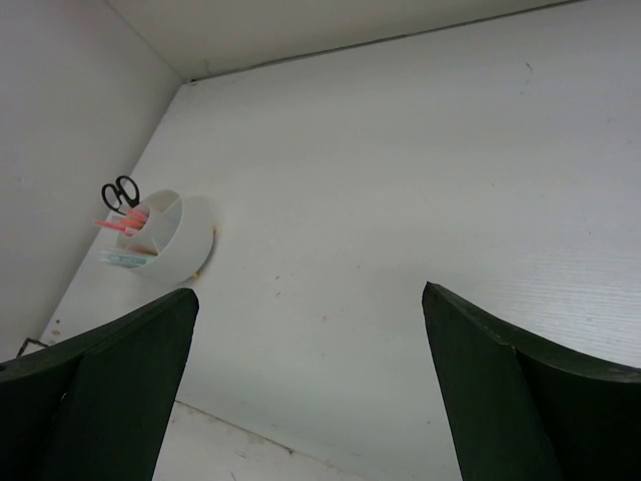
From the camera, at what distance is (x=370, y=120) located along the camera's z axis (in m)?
0.664

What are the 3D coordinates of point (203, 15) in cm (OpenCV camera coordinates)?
(-25.8, -49.5, 85.2)

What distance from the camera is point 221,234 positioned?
2.278 feet

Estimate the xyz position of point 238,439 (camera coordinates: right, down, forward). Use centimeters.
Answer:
(-10.6, 24.9, 49.8)

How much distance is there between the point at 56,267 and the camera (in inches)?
32.94

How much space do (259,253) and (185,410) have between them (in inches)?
9.91

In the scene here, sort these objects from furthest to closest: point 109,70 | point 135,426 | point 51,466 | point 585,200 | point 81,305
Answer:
point 109,70 > point 81,305 > point 585,200 > point 135,426 > point 51,466

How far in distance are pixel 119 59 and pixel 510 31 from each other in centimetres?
84.6

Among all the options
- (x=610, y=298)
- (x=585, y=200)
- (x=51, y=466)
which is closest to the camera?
(x=51, y=466)

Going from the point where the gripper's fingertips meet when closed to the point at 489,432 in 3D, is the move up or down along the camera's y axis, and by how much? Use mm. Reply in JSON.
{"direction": "down", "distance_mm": 25}

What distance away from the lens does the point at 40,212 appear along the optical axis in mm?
806

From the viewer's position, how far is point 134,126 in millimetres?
972

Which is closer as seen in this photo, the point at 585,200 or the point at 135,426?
the point at 135,426

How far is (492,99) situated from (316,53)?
0.418m

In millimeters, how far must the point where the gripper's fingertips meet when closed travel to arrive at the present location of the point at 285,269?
448

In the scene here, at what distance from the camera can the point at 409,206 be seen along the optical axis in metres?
0.550

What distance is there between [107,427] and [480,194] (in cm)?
50.2

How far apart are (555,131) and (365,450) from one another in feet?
1.489

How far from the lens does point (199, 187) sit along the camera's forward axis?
0.788 meters

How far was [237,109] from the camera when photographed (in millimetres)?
860

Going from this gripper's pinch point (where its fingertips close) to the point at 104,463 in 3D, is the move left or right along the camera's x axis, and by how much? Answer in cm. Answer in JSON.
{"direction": "left", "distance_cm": 4.3}

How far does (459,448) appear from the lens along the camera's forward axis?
113 mm

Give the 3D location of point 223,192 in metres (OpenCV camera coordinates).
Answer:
(-0.186, -0.095, 0.747)

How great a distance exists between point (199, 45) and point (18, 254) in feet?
1.987

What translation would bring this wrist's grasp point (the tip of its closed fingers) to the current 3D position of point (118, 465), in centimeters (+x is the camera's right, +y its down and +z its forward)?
(-4.3, 3.4, -5.6)

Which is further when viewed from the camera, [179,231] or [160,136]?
[160,136]

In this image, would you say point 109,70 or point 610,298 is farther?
point 109,70
